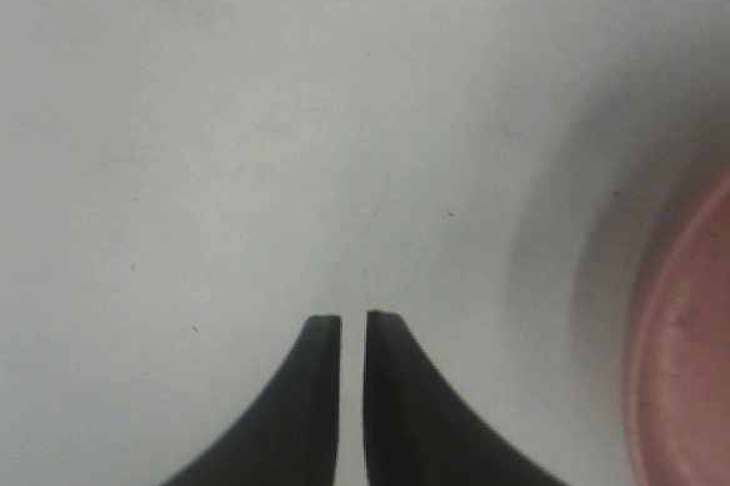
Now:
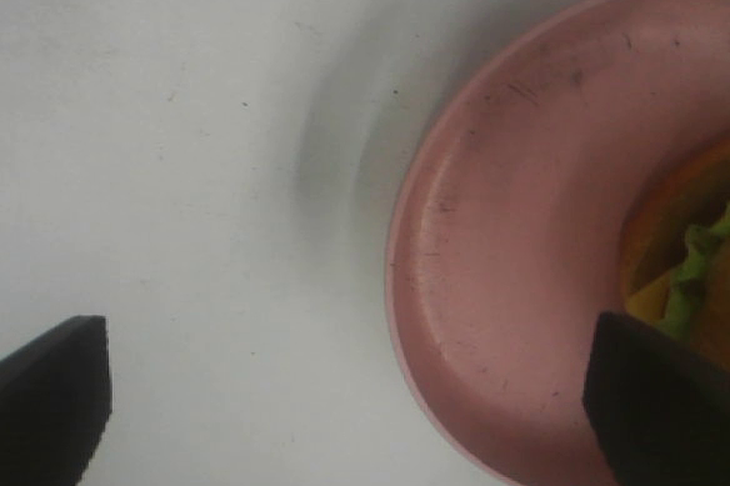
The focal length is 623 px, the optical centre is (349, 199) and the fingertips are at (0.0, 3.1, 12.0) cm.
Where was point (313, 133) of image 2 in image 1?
[524, 240]
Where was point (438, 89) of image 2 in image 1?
[667, 188]
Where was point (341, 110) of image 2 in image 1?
[555, 215]
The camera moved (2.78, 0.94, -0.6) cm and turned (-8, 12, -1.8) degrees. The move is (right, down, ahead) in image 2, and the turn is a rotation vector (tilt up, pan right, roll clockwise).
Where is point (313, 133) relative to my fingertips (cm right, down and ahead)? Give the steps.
In image 1: (524, 240)
Lens distortion: small
Corrected for the turn = (524, 240) rotated by (8, -12, 1.8) degrees = (389, 156)
Shift in x = 389 - 313 = 76 px
Pixels from centre = 389 - 349 = 40 px
Depth = (focal length · move right - pixels from centre · move ahead) / shift = (623 · 2.78 - 40 · (-0.6)) / 76 = (1731.94 - (-24)) / 76 = 1755.94 / 76 = 23.1 cm
Right of the camera = (x - centre x) · depth / focal length = (313 - 349) · 23.1 / 623 = -1.3 cm
Down from the camera = (y - centre y) · depth / focal length = (133 - 199) · 23.1 / 623 = -2.4 cm
From the fingertips = (right, down, depth) - fingertips = (-1.3, -2.4, 23.1) - (0.0, 3.1, 12.0) = (-1.3, -5.5, 11.1) cm
Between the fingers? no
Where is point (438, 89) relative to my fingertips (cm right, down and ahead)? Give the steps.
In image 1: (667, 188)
Lens distortion: small
Corrected for the turn = (667, 188) rotated by (8, -12, 1.8) degrees = (520, 112)
Shift in x = 520 - 438 = 82 px
Pixels from centre = 520 - 349 = 171 px
Depth = (focal length · move right - pixels from centre · move ahead) / shift = (623 · 2.78 - 171 · (-0.6)) / 82 = (1731.94 - (-102.6)) / 82 = 1834.54 / 82 = 22.4 cm
Right of the camera = (x - centre x) · depth / focal length = (438 - 349) · 22.4 / 623 = 3.2 cm
Down from the camera = (y - centre y) · depth / focal length = (89 - 199) · 22.4 / 623 = -4.0 cm
From the fingertips = (right, down, depth) - fingertips = (3.2, -4.0, 22.4) - (0.0, 3.1, 12.0) = (3.2, -7.1, 10.4) cm
Between the fingers? no
